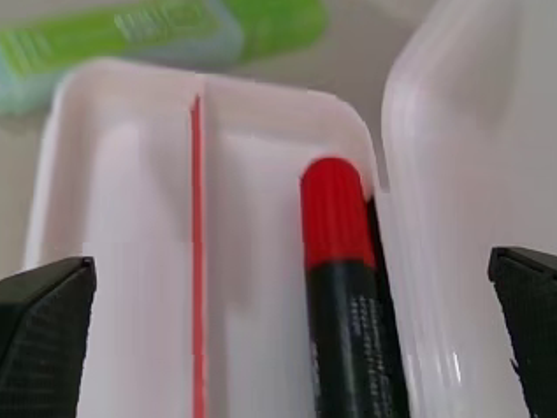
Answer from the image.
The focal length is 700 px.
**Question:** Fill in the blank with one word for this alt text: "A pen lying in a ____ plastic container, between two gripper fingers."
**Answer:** White

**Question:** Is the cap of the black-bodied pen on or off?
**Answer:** On

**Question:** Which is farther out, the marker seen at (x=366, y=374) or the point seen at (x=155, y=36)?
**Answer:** the point seen at (x=155, y=36)

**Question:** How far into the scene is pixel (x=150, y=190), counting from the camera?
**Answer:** around 18.2 centimeters

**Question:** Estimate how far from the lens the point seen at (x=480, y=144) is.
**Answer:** around 16.0 centimeters

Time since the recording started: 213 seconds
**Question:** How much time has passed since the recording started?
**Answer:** 213 seconds

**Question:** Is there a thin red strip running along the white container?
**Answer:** Yes, a thin red strip runs along the white container.

